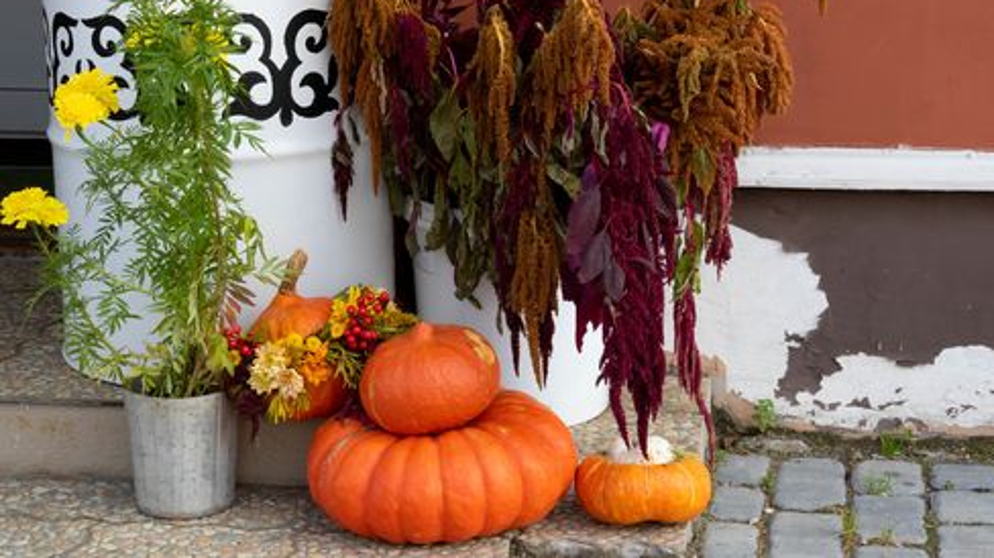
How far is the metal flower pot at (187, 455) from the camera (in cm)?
380.5
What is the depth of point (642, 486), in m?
3.756
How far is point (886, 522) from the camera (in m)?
4.152
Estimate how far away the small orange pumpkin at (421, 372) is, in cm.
374.6
